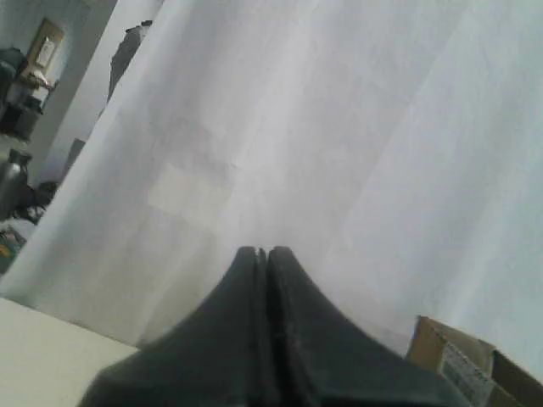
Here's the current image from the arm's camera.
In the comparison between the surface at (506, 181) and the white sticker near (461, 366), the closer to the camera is the white sticker near (461, 366).
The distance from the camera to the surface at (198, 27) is 21.2 inches.
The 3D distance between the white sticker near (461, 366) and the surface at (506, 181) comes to 11.7 inches.
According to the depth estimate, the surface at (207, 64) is 21.5 inches from the camera.
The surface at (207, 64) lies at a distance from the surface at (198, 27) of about 1.9 inches.
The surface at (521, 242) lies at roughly 24.5 inches from the camera.
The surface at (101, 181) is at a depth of 22.2 inches.
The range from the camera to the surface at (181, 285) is 23.5 inches.
